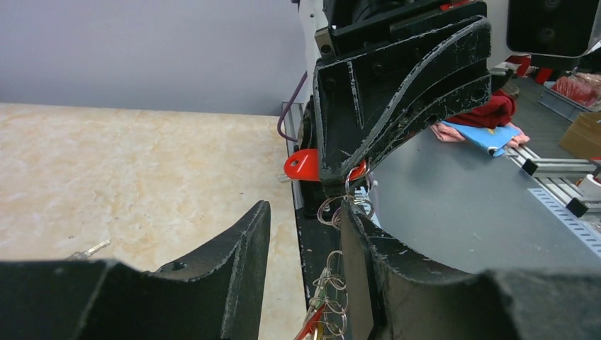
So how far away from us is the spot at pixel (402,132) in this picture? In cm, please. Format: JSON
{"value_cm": 17}
